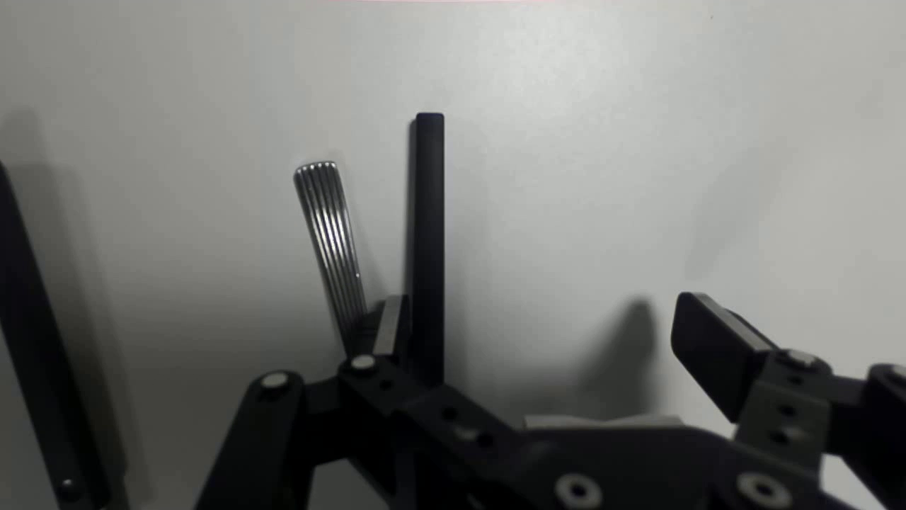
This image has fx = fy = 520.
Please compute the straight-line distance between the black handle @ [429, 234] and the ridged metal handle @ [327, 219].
The distance is about 3 centimetres.
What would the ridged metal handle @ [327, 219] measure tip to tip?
About 6 centimetres, I think.
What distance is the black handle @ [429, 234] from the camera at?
17 centimetres, roughly.
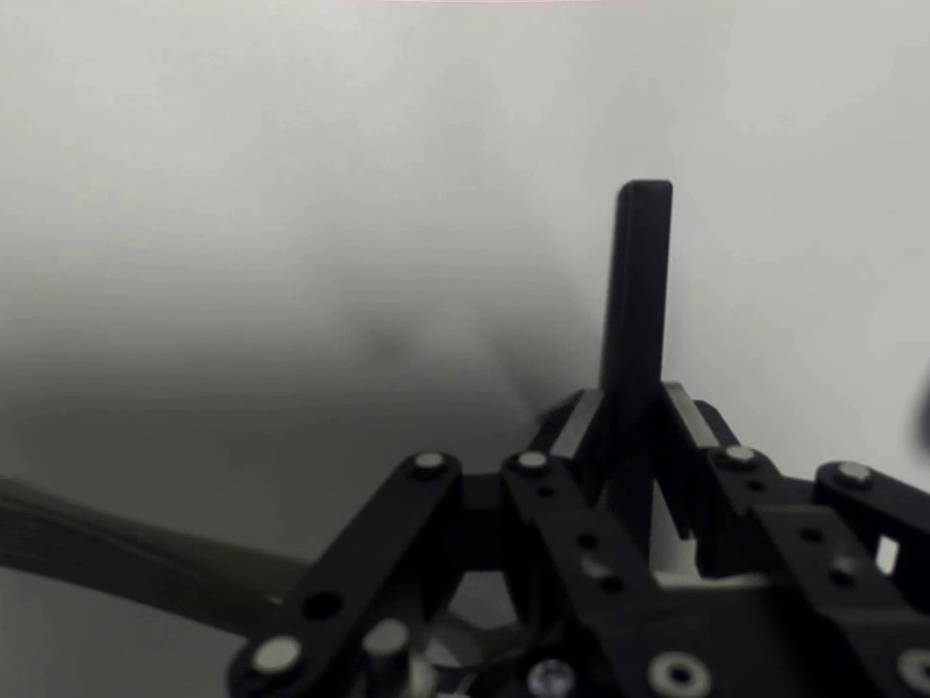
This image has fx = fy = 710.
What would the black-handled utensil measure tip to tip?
About 6 centimetres, I think.
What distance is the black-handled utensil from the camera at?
16 centimetres, roughly.
